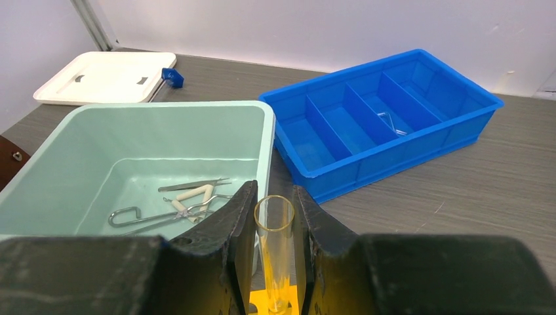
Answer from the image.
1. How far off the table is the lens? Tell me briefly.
It's 38.0 cm up.
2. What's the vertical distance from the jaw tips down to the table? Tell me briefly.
I'd estimate 25.7 cm.
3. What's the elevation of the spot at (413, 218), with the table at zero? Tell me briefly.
It's 0.0 cm up.
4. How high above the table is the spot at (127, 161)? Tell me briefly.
Its height is 3.8 cm.
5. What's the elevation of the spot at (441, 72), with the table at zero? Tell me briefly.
Its height is 7.5 cm.
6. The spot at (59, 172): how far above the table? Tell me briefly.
Its height is 11.2 cm.
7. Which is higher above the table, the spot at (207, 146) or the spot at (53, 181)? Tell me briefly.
It's the spot at (53, 181).
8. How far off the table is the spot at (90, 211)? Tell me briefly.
Its height is 4.0 cm.
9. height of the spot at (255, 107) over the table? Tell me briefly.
Its height is 14.4 cm.
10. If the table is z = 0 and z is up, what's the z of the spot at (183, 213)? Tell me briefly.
It's 1.5 cm up.
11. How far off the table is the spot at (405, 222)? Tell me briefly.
It's 0.0 cm up.
